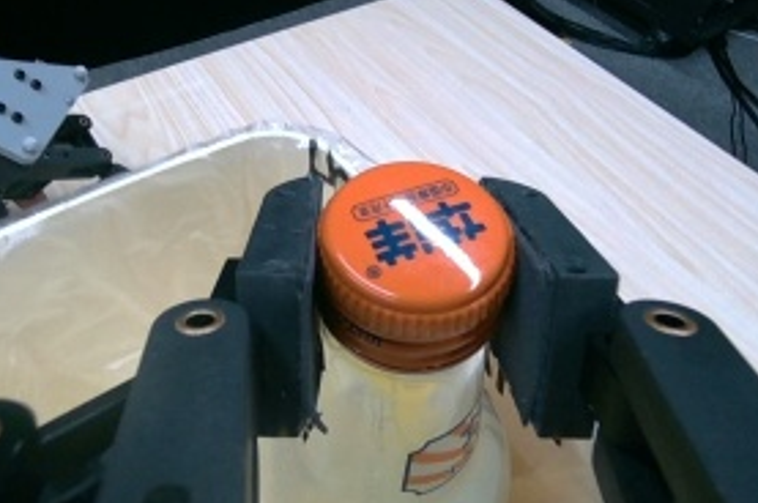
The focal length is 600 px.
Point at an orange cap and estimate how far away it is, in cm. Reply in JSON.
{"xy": [417, 241], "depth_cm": 8.1}
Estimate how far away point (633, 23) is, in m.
1.646
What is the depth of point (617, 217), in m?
0.383
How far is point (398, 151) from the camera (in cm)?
41.3
